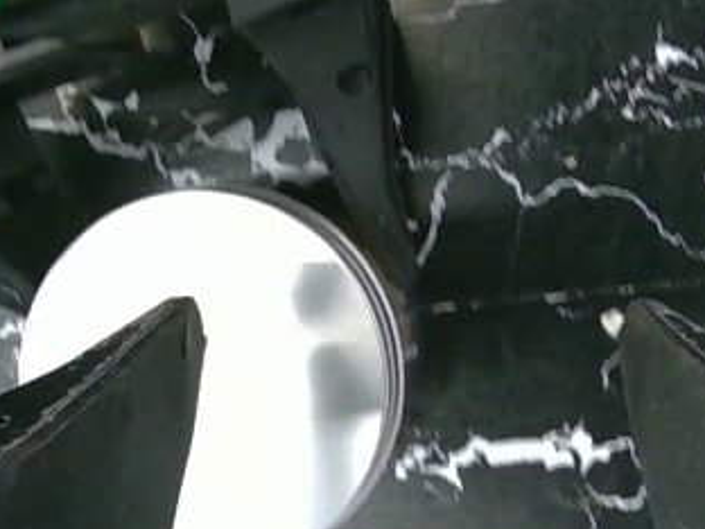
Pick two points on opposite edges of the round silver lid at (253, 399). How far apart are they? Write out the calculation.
True size ≈ 8.0 cm
Edge pixels: (111, 214), (343, 517)
Size in the image = √((343 − 111)² + (517 − 214)²) = 382 px
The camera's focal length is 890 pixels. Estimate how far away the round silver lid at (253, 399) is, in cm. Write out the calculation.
Depth = focal length × true size / size in the image = 890 × 8.0 / 382 = 18.6 cm
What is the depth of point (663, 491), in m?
0.125
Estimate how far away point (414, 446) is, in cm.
25.1
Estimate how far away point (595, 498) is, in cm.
24.7
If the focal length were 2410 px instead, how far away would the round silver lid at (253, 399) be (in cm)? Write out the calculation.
Depth = focal length × true size / size in the image = 2410 × 8.0 / 382 = 50.5 cm
